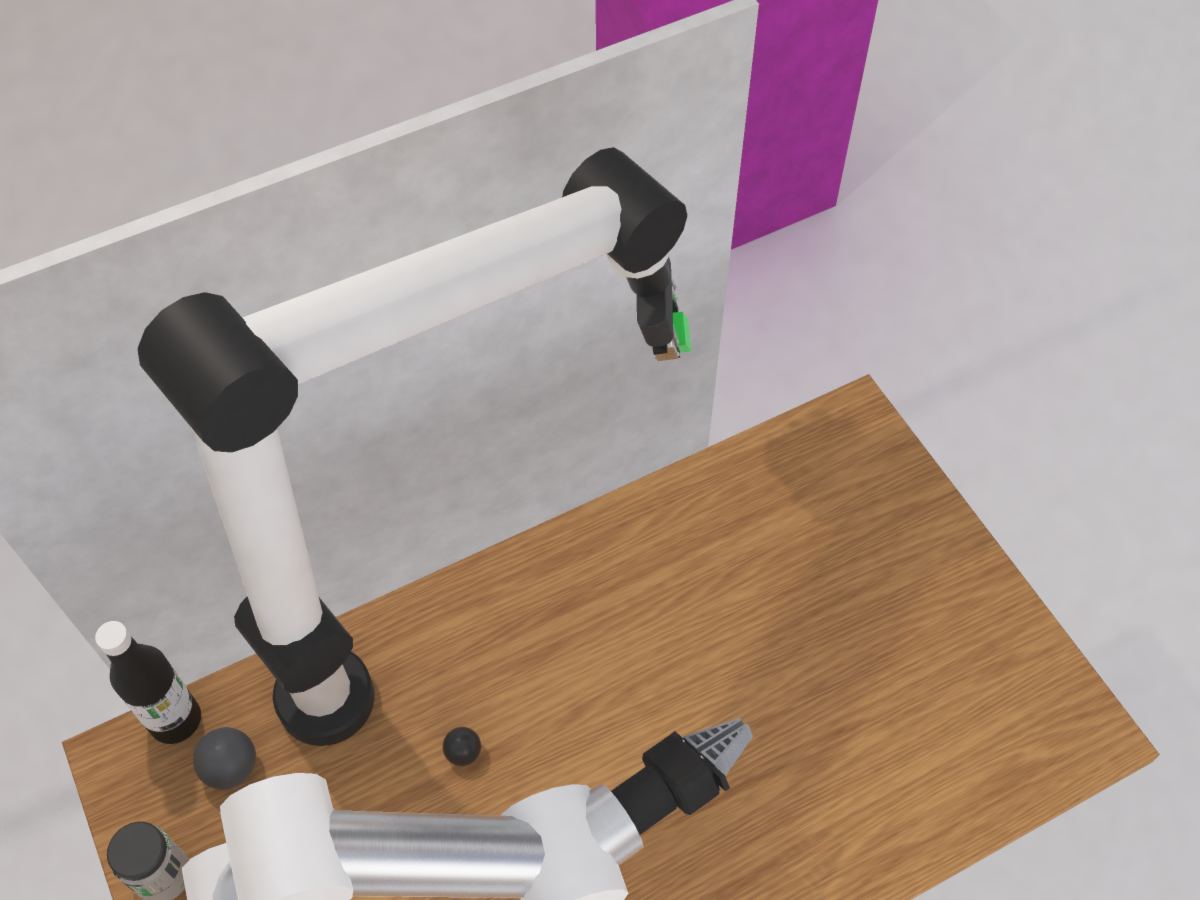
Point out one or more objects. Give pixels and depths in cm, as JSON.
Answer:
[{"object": "ball", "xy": [224, 758], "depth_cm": 145.0}, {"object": "bottle", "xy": [149, 685], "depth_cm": 140.5}]

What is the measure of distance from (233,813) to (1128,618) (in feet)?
6.331

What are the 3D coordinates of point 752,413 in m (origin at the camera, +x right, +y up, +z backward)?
(0.319, 0.076, -2.844)

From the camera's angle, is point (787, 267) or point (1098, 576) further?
point (787, 267)

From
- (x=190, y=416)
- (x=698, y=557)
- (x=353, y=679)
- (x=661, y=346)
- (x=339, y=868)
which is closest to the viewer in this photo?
(x=190, y=416)

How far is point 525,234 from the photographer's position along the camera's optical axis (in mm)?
1200

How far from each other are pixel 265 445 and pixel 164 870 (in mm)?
542

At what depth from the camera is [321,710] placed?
1.492 meters

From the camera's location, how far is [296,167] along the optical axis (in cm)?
153.3

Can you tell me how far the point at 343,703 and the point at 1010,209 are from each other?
86.77 inches

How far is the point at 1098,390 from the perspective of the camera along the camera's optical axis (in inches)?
112.92

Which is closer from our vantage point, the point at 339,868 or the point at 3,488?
the point at 339,868

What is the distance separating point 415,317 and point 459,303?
4.8cm

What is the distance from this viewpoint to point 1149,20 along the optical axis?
3.466m

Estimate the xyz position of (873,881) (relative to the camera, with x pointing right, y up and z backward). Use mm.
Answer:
(290, -457, -1440)

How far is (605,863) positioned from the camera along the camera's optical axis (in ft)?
4.157

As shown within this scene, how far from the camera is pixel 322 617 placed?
4.477ft

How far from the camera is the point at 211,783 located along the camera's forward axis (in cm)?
145.7
